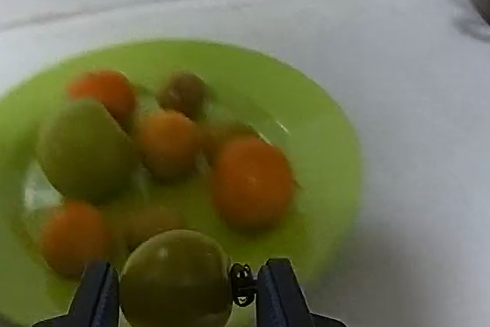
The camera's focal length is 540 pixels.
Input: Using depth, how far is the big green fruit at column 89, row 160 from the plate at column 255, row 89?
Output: roughly 11.7 cm
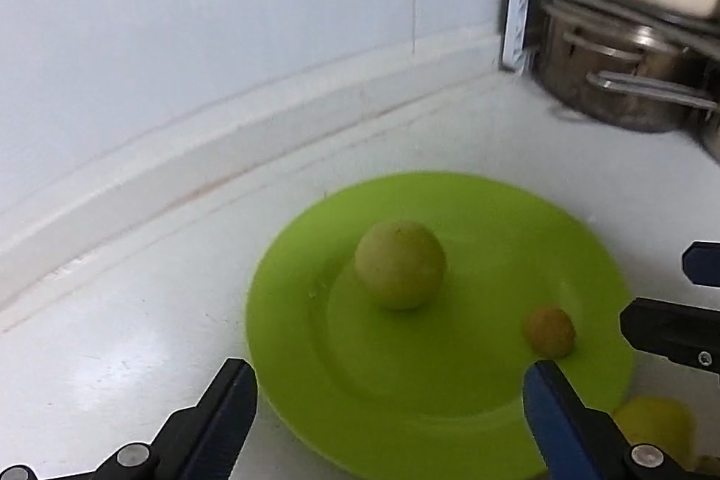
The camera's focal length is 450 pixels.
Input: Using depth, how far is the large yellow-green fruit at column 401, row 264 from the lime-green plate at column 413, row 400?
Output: roughly 6.9 cm
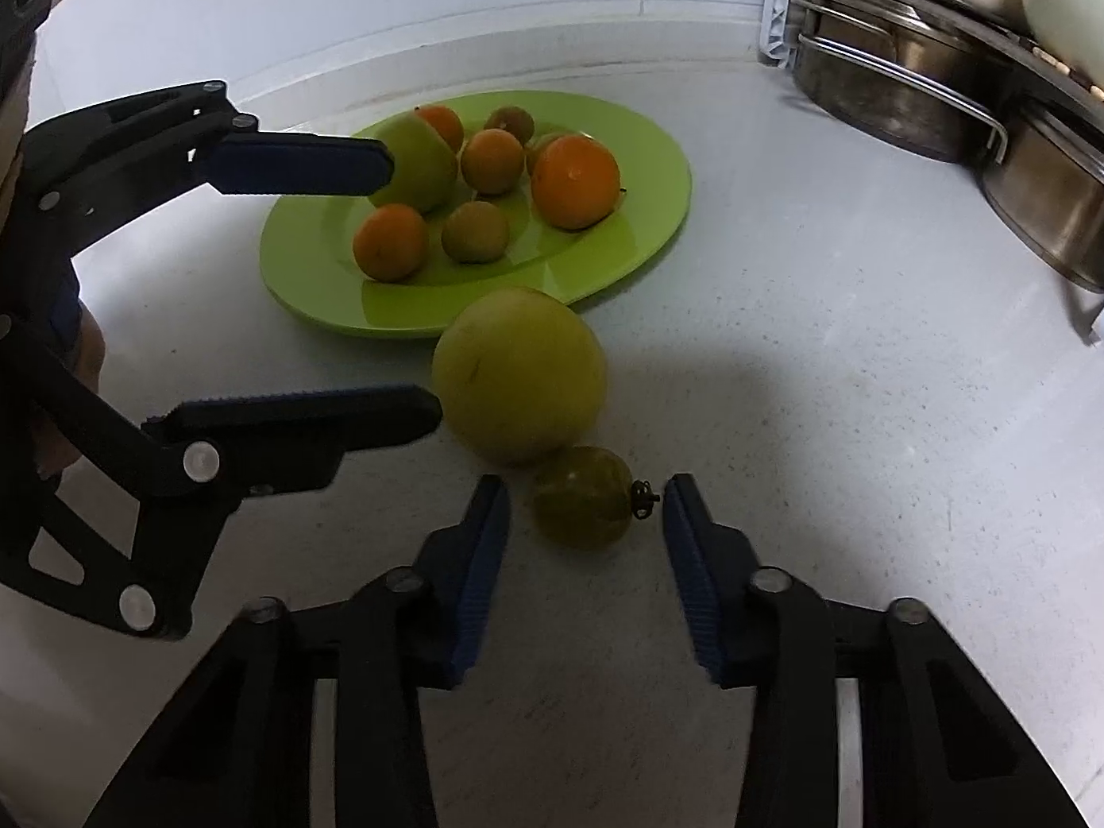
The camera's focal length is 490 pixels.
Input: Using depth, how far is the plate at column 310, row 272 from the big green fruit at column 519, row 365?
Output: roughly 13.3 cm
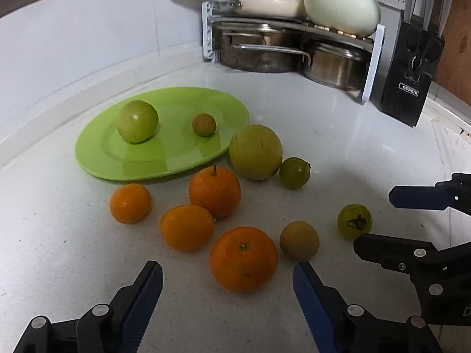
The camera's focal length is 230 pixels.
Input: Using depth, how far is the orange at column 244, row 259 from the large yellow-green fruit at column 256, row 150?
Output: roughly 9.6 cm
